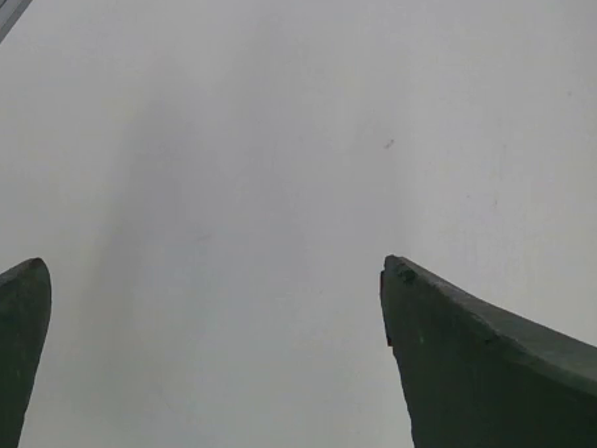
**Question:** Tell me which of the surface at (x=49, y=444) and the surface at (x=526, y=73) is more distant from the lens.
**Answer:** the surface at (x=526, y=73)

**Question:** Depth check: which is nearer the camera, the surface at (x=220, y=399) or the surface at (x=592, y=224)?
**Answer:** The nearer one is the surface at (x=220, y=399).

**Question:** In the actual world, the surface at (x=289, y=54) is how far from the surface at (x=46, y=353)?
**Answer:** About 21.8 cm.

